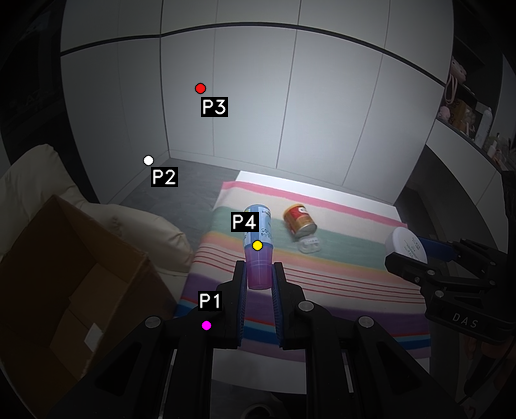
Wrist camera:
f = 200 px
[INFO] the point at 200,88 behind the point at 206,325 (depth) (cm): 98.1
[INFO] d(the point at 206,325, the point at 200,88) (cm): 135.5
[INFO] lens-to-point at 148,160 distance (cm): 126.3
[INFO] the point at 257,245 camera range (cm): 12.3
